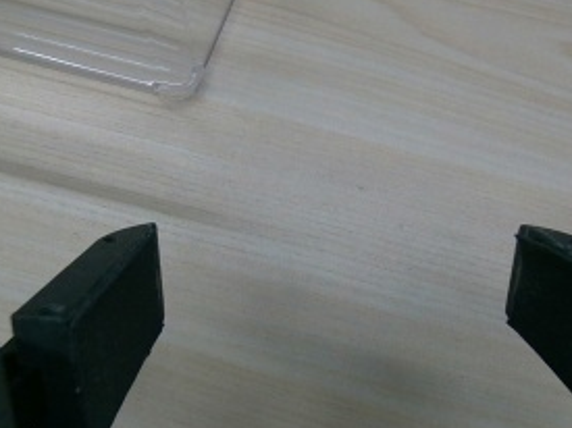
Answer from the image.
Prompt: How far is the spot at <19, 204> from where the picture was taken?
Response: Approximately 143mm

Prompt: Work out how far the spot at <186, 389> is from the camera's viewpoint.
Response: Approximately 124mm

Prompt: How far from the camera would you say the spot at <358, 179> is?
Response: Approximately 152mm

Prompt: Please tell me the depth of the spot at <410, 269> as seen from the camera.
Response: Approximately 140mm

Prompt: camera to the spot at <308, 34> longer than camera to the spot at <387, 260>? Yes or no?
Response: Yes

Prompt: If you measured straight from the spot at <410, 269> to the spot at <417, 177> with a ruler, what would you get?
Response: Approximately 33mm

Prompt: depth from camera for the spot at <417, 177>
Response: Approximately 153mm

